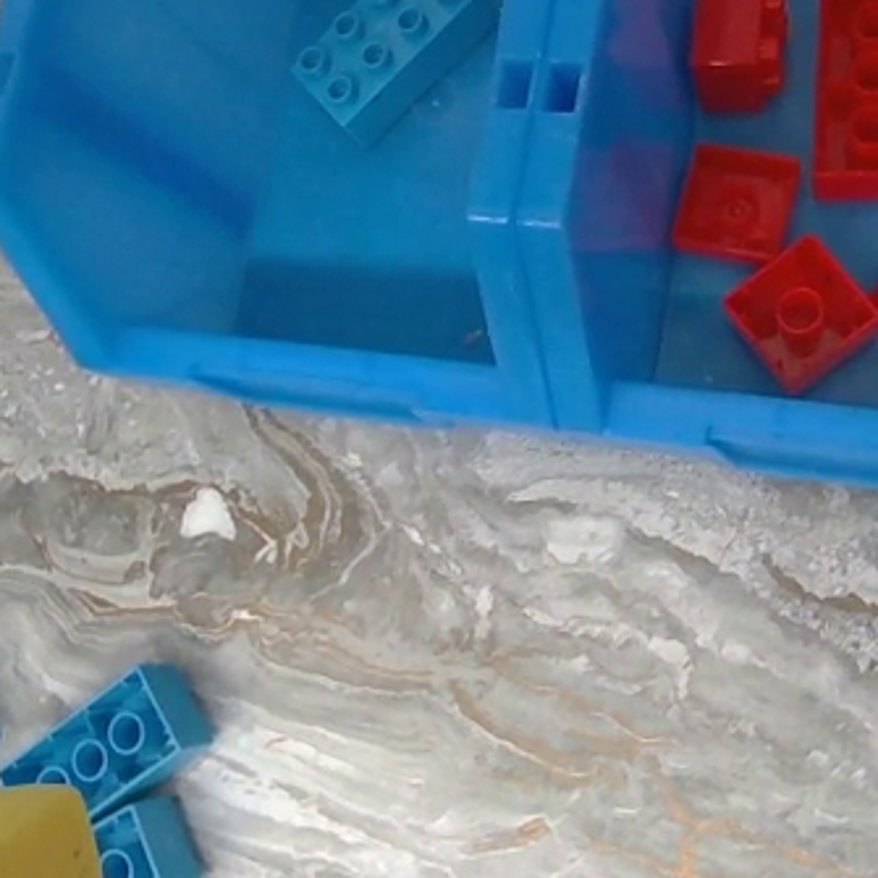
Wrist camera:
How far off is the blue bin near (281, 307) from the hand's fingertips in cm? Round it. Answer in a sentence.

That's about 29 centimeters.

left shift needed to align gripper with the blue lego near (423, 17)?

Yes

Please tell me the depth of the blue lego near (423, 17) as seen from the camera. (Unit: cm) Round it. Tell me briefly.

Estimated at 33 centimeters.

